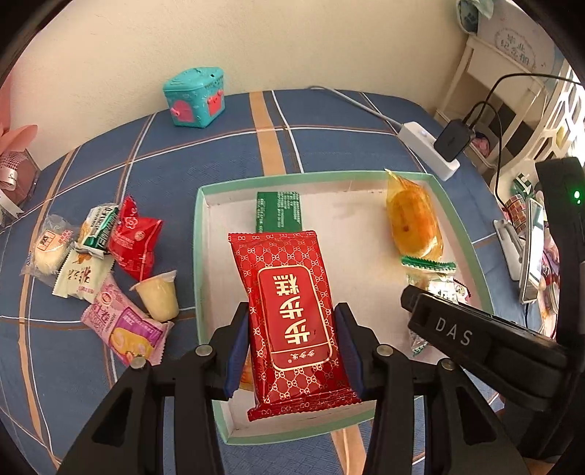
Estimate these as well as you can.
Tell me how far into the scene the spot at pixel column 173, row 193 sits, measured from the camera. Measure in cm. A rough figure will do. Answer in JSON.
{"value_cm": 23}

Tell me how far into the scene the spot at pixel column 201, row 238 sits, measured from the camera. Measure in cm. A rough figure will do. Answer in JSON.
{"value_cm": 19}

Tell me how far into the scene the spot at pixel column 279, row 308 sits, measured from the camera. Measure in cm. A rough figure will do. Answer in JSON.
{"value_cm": 11}

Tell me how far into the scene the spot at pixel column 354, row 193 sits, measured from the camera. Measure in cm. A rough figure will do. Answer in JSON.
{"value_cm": 25}

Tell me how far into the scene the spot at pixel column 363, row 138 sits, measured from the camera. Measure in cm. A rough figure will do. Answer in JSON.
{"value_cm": 30}

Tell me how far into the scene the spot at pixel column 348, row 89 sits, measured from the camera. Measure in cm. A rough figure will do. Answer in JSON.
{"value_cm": 38}

